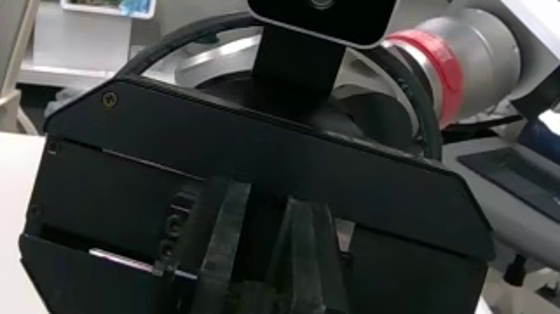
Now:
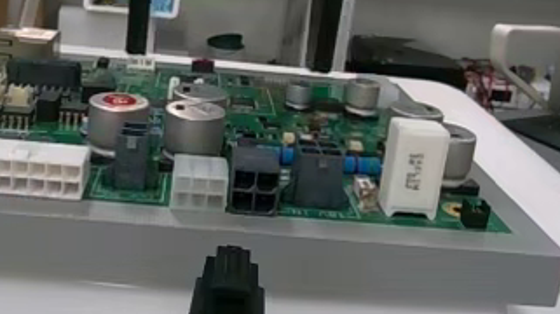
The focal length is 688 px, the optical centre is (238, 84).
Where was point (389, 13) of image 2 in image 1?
hidden
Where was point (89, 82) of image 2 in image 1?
out of view
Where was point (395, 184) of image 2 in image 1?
out of view
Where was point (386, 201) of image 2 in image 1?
out of view
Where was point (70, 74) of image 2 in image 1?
out of view
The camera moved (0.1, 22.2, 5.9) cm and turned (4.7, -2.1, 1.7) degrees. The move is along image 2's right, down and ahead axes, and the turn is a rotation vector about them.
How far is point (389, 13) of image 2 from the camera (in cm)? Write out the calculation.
Same point in image 1: hidden, so can't triangulate
Estimated depth ≈ 293.7 cm
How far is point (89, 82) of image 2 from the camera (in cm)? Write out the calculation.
Same point in image 1: out of view, so can't triangulate
Estimated depth ≈ 26.7 cm
